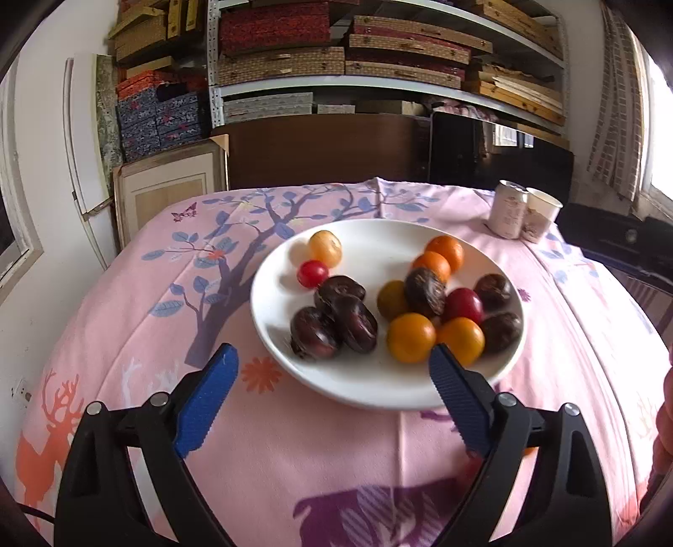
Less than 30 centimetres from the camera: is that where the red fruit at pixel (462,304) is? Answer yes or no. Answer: Yes
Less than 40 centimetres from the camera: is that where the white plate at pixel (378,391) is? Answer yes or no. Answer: Yes
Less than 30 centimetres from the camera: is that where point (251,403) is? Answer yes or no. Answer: Yes
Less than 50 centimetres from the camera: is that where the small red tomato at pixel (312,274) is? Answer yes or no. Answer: Yes
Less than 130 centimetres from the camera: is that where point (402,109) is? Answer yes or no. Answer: Yes
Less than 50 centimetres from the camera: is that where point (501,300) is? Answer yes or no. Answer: Yes
